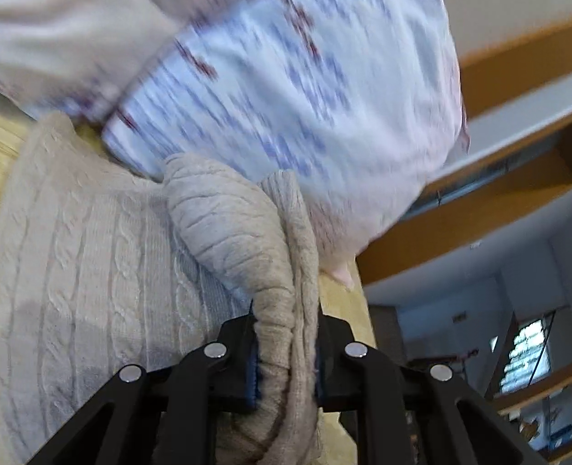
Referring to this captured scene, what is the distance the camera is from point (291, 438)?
0.07 m

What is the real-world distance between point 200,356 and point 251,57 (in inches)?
7.47

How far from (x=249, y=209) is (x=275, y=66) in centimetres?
13.0

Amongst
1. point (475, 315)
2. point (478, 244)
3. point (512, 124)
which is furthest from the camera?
point (475, 315)

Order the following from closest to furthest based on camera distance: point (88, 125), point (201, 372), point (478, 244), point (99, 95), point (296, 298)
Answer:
point (201, 372) → point (296, 298) → point (99, 95) → point (88, 125) → point (478, 244)

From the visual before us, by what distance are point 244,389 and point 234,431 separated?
0.02 m

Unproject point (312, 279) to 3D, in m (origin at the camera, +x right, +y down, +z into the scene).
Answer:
(0.010, 0.019, 0.109)

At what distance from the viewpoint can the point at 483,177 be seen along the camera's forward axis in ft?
4.50

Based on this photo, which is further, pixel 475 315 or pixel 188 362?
pixel 475 315

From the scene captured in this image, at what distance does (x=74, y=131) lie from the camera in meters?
0.16

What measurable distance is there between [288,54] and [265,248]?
160 millimetres

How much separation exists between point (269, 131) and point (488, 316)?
15.619ft

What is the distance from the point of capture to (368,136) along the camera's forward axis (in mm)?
252

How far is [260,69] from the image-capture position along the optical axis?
0.591 feet

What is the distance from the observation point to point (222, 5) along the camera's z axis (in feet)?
0.52

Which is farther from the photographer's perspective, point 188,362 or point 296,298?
point 296,298

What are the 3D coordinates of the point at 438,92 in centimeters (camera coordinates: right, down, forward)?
(18.6, -17.0, 27.5)

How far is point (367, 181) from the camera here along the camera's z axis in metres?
0.29

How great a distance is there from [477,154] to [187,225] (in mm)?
751

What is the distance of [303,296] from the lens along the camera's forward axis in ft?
0.34

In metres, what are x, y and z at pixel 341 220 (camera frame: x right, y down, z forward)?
(0.063, -0.013, 0.316)

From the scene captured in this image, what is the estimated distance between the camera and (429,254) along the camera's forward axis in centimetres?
152.2

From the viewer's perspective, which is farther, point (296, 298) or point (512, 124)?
point (512, 124)
